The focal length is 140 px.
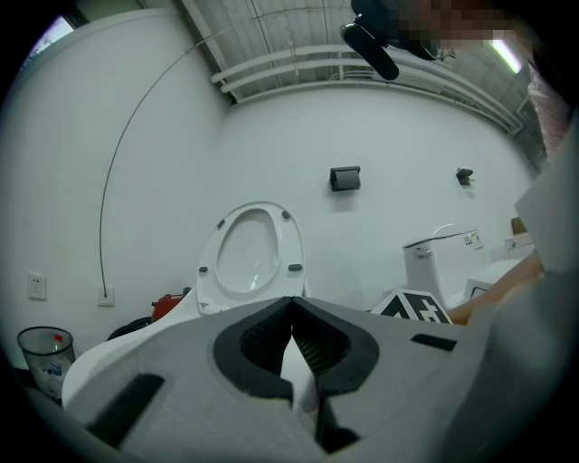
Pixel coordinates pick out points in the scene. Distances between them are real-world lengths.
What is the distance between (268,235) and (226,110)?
206.9 cm

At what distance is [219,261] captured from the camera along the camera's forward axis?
448mm

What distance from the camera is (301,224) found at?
2.649 ft

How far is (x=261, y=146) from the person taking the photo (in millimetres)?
1058

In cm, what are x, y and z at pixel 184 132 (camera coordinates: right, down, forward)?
(-85.8, -79.8, 80.0)

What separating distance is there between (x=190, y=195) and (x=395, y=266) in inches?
57.40

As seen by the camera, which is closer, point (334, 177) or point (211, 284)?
point (211, 284)

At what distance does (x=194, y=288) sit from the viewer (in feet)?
1.288

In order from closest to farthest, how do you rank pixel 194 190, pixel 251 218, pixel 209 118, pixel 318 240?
pixel 251 218
pixel 318 240
pixel 194 190
pixel 209 118

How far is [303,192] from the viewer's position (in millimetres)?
861

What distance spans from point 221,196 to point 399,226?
4.129 feet

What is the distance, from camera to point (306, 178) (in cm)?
88.2

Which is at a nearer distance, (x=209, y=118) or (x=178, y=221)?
(x=178, y=221)

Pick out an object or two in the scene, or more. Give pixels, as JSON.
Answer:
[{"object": "ceiling strip light", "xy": [505, 54]}]

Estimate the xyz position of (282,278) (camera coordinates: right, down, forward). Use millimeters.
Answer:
(-19, 132, 363)

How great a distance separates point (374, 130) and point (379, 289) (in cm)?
121.8

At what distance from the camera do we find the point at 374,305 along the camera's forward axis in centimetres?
59.7

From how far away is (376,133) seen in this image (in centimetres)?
87.7
